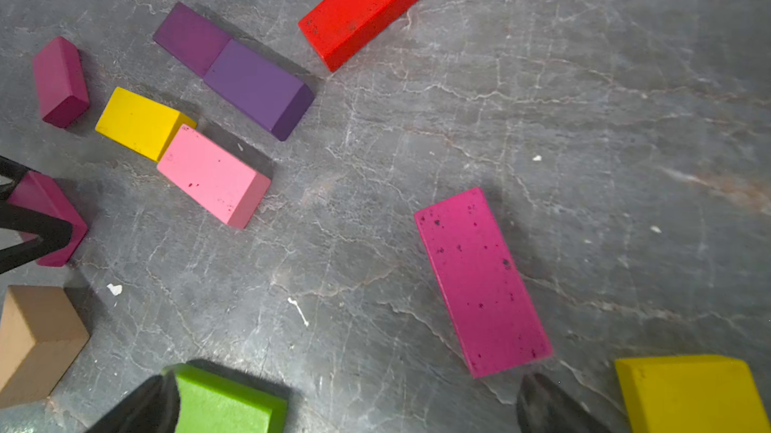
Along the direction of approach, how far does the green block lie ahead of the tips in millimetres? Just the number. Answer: 30
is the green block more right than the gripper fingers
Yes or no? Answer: no
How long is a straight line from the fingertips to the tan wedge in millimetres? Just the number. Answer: 176
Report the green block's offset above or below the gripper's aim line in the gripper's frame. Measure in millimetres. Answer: 62 down
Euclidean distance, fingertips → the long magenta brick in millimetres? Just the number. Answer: 65
